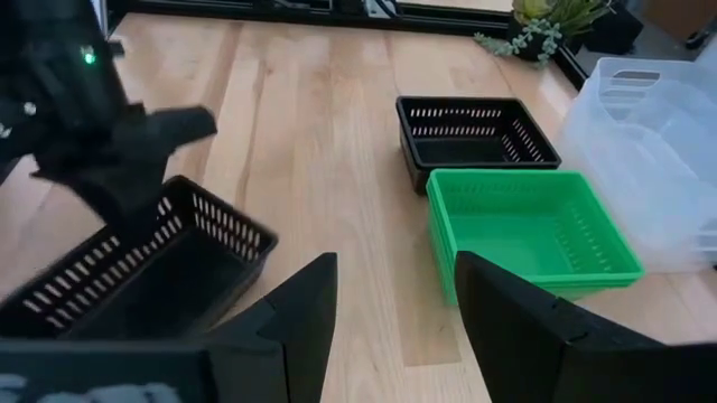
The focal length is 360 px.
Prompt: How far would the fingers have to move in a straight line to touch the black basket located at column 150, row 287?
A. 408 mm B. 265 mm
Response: B.

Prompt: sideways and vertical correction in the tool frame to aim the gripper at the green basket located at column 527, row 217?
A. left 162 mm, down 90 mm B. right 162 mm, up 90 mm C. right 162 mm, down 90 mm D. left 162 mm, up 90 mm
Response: C.

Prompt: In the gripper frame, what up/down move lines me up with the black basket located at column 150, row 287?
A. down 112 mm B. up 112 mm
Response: A.

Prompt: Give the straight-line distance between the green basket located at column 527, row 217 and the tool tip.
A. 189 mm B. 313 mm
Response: B.

